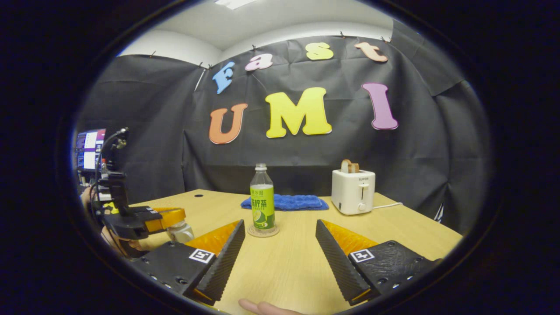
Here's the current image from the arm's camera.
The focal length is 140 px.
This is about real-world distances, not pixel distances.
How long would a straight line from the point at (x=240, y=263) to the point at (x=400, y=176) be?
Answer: 73.5 centimeters.
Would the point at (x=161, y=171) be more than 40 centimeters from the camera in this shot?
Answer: Yes.
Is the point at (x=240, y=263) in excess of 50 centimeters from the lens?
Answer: No.
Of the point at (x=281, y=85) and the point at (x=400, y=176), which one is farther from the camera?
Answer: The point at (x=281, y=85).
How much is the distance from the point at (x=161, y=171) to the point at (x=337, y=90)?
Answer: 130.5 centimeters.
